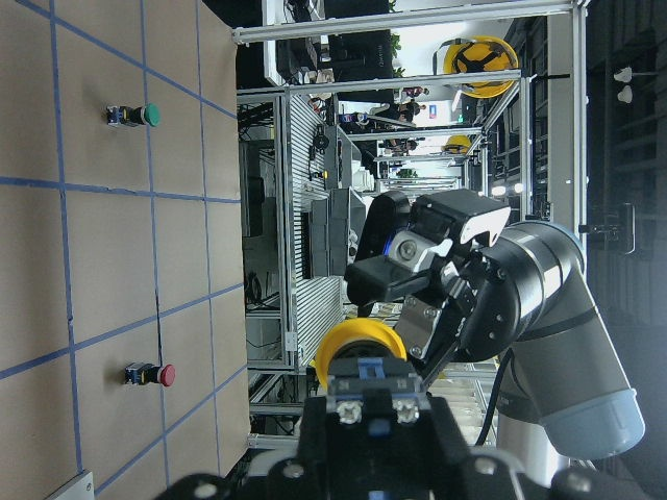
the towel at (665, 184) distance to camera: Not found
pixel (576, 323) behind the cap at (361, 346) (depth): 18.6 cm
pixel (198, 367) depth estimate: 112.1 cm
